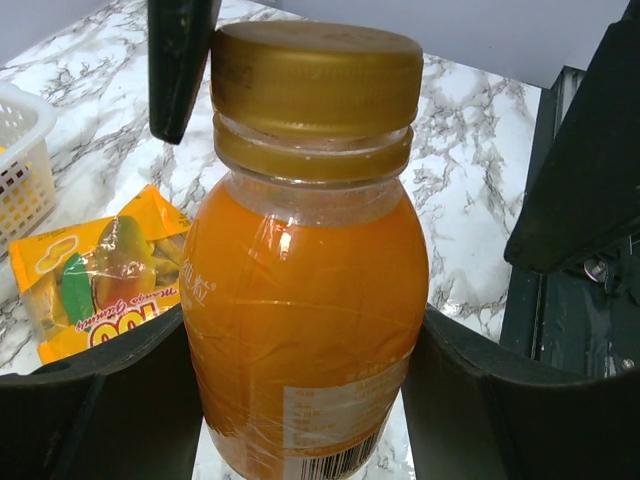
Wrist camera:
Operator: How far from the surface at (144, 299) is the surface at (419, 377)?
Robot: approximately 0.23 metres
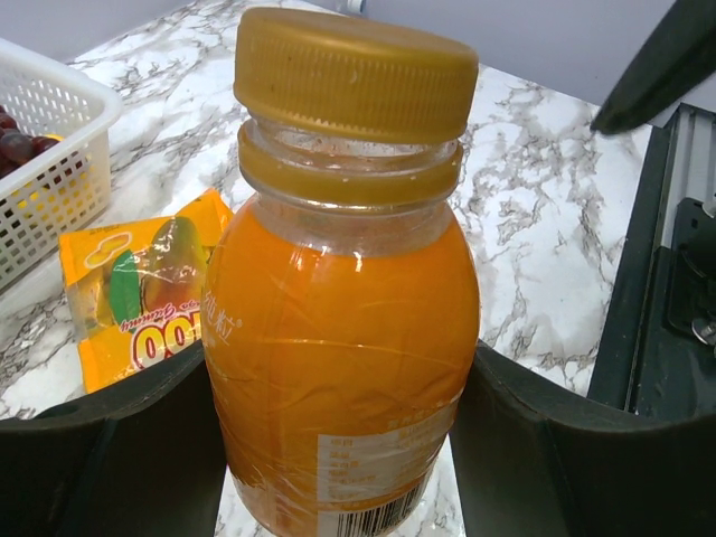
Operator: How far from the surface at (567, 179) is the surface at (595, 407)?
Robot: approximately 0.50 metres
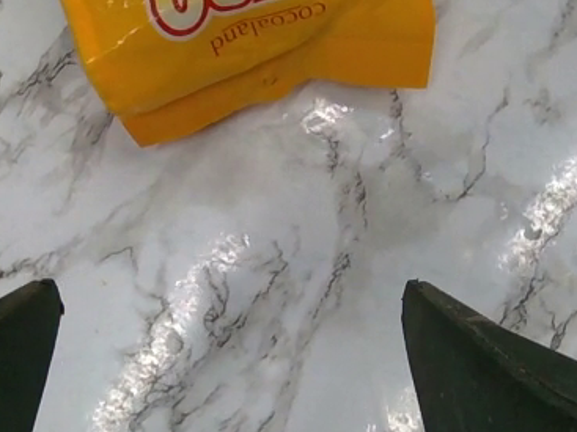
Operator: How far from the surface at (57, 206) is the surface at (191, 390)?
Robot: approximately 0.10 metres
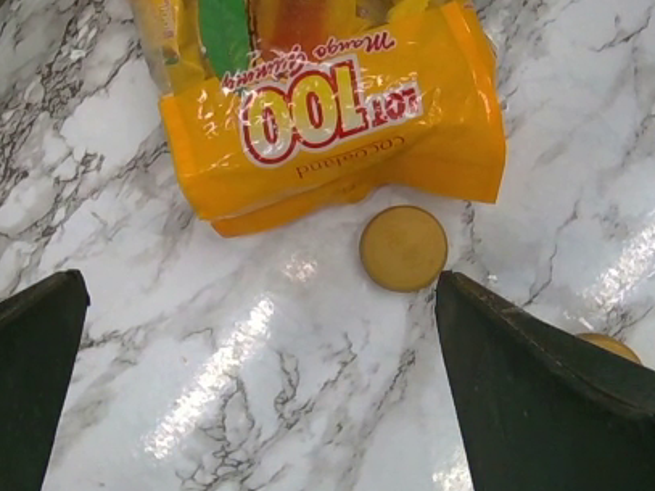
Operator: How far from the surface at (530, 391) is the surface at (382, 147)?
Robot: approximately 0.16 metres
